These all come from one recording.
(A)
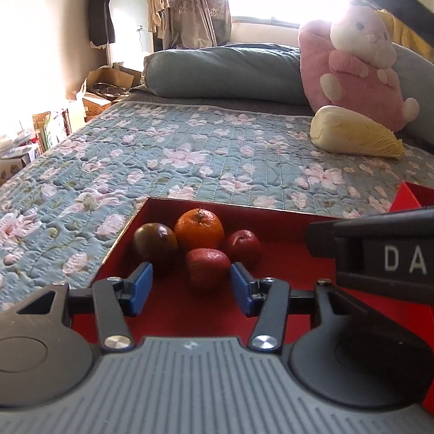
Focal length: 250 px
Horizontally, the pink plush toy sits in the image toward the right.
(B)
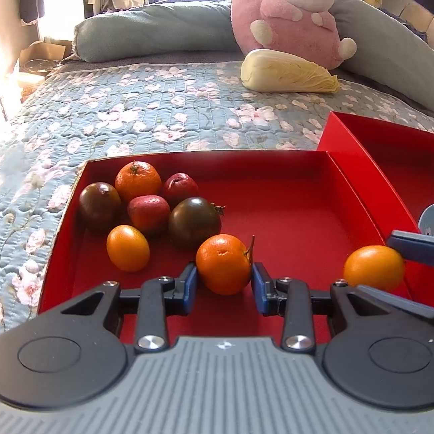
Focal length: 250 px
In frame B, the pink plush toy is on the right.
